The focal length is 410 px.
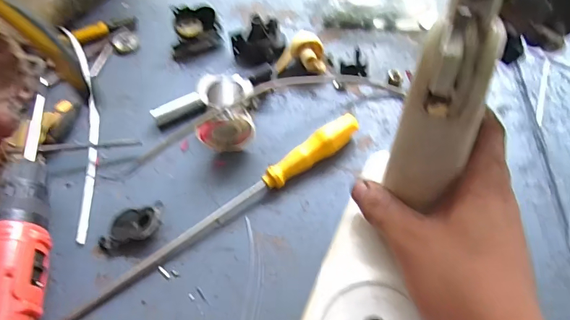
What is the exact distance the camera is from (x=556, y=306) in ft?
1.00

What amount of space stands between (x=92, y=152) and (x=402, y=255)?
0.32 metres

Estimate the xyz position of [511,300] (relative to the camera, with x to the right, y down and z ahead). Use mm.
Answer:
(118, 74, 217)

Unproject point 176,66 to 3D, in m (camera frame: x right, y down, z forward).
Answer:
(-0.127, -0.110, 0.486)

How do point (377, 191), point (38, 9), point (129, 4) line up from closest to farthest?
point (377, 191), point (38, 9), point (129, 4)

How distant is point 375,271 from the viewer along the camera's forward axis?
277mm

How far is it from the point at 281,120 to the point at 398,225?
0.20 metres

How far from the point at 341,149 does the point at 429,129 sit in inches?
6.34

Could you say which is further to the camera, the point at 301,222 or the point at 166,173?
the point at 166,173

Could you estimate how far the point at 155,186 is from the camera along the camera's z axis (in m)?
0.39

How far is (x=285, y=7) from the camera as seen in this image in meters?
0.53

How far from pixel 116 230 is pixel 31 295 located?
0.267ft

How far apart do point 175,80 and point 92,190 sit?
15.7 cm

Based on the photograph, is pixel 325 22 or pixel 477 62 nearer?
pixel 477 62

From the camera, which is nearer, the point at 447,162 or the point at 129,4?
the point at 447,162

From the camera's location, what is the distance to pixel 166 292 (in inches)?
13.05

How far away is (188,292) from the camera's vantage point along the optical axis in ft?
1.08

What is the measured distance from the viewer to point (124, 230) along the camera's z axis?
35.6 cm

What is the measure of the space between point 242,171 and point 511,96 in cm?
28.2

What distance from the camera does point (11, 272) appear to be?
0.29 m

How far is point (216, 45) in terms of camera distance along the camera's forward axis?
1.616 ft

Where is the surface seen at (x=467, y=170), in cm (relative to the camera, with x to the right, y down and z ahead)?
(11.2, 0.7, 25.4)

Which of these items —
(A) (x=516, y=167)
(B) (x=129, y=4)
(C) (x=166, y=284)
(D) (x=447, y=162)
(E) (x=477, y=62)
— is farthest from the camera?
(B) (x=129, y=4)
